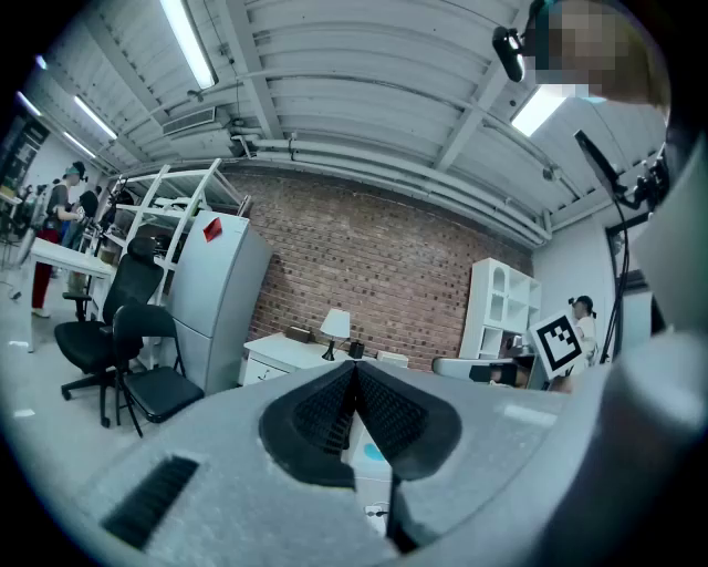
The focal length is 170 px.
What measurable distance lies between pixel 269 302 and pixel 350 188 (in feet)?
5.053

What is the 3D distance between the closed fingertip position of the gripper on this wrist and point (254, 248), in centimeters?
139.8

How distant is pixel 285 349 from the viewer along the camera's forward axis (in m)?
1.080

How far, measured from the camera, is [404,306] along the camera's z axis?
162.0cm

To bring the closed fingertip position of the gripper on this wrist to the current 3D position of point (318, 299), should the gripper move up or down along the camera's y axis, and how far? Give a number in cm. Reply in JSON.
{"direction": "down", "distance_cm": 14.0}

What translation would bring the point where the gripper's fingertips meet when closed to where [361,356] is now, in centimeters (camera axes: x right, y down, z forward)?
(4.2, 59.5, 122.5)

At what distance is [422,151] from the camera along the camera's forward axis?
5.149 ft

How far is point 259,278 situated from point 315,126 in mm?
1804

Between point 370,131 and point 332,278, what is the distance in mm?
1672

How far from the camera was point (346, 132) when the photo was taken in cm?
152.8

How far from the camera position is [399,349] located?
1.537 metres

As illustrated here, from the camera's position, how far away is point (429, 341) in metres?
1.573

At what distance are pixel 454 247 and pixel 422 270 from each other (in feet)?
1.800

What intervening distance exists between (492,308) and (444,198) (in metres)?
1.324

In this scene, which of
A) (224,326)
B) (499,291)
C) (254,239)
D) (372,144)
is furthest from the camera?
(372,144)

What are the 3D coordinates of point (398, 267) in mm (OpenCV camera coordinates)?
(450, -124, 1687)

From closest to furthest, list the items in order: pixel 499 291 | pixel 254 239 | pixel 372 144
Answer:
pixel 254 239 < pixel 499 291 < pixel 372 144

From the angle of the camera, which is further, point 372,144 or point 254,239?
point 372,144

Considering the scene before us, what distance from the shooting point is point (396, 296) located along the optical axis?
64.20 inches

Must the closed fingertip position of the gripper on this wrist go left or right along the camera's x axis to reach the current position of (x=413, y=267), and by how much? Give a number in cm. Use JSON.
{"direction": "right", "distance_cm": 60.2}

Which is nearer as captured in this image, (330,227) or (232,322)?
(232,322)

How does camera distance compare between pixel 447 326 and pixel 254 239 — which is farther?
pixel 447 326

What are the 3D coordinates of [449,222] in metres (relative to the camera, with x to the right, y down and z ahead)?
(1.172, -0.713, 1.852)

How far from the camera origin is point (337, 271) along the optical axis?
5.344ft

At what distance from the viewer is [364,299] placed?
160.1cm

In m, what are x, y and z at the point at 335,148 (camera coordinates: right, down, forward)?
(-0.190, -1.273, 1.378)

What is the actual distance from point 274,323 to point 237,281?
58.8cm
